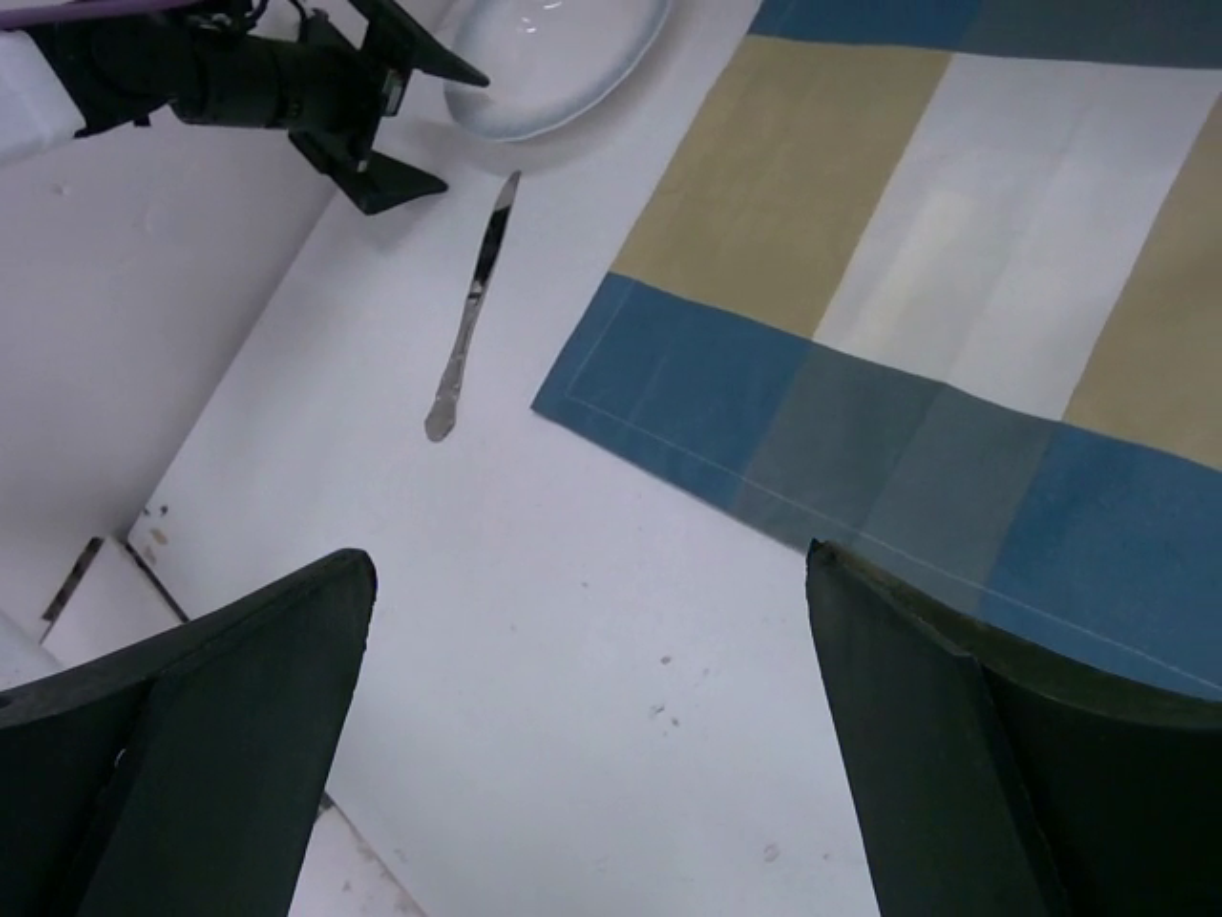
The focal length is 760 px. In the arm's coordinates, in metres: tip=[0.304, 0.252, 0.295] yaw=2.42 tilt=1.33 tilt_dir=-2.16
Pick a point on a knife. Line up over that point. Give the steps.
Knife: at (443, 415)
Going straight down, the gripper lands at: (858, 702)
Offset right in the image ≈ -0.267 m
Offset up in the image ≈ 0.218 m
Image right, in the arm's axes = (cos(yaw), sin(yaw)) = (cos(2.42), sin(2.42)) = (-0.751, 0.661)
Image up, in the arm's axes = (-sin(yaw), cos(yaw)) = (-0.661, -0.751)
Move = offset right × image right + offset up × image up = -0.267 × (-0.751, 0.661) + 0.218 × (-0.661, -0.751) = (0.056, -0.340) m
Goal = tip + move = (0.304, 0.252) + (0.056, -0.340) = (0.360, -0.088) m
Distance to move = √(0.056² + (-0.340)²) = 0.345 m
Lined up already (within 0.02 m)? 0.345 ≥ 0.02, so no
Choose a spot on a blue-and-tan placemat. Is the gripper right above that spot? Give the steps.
Blue-and-tan placemat: at (902, 319)
Going straight down, the gripper lands at: (858, 702)
Offset right in the image ≈ 0.054 m
Offset up in the image ≈ 0.196 m
Image right, in the arm's axes = (cos(yaw), sin(yaw)) = (cos(2.42), sin(2.42)) = (-0.751, 0.661)
Image up, in the arm's axes = (-sin(yaw), cos(yaw)) = (-0.661, -0.751)
Move = offset right × image right + offset up × image up = 0.054 × (-0.751, 0.661) + 0.196 × (-0.661, -0.751) = (-0.170, -0.112) m
Goal = tip + move = (0.304, 0.252) + (-0.170, -0.112) = (0.134, 0.140) m
Distance to move = √((-0.170)² + (-0.112)²) = 0.204 m
Lined up (within 0.02 m)? 0.204 ≥ 0.02, so no
